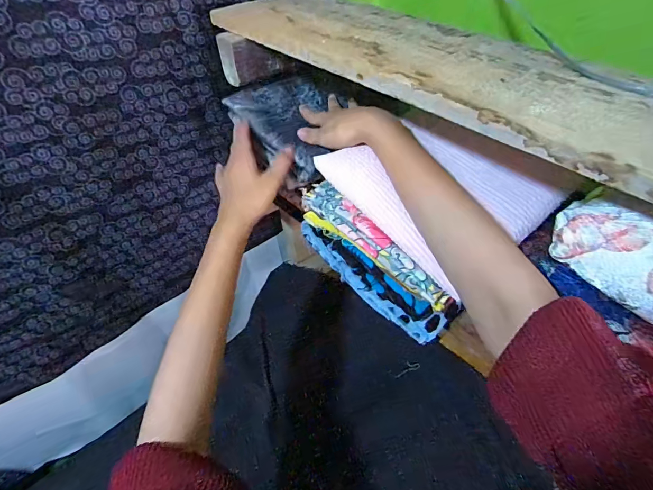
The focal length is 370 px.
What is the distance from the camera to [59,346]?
1.953 feet

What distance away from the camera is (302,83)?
1.697ft

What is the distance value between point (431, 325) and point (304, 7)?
0.415 meters

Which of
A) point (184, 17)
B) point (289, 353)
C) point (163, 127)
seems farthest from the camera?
point (289, 353)

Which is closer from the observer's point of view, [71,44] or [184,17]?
[71,44]

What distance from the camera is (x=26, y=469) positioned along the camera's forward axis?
712 millimetres

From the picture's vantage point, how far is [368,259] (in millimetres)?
386

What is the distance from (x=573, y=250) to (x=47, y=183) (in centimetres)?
58.6

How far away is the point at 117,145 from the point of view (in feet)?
1.703

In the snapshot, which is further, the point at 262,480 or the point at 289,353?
the point at 289,353

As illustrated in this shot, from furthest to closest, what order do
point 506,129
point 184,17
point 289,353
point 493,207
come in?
point 289,353 → point 184,17 → point 493,207 → point 506,129

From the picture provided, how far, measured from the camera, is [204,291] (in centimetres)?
35.5

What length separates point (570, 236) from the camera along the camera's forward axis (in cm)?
28.5

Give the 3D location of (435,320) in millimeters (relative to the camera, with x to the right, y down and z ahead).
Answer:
(114, 79, 379)

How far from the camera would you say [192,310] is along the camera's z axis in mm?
346

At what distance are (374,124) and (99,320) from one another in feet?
1.805

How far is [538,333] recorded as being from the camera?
25.4cm

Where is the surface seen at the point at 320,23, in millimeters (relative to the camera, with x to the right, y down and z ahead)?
(-6, -251, 419)

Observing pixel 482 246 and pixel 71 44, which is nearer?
pixel 482 246

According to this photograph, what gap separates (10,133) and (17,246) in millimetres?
148

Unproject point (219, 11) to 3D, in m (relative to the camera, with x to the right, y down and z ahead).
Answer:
(-0.131, -0.286, 0.460)

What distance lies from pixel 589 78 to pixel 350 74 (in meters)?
0.205

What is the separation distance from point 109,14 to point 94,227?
0.912 ft
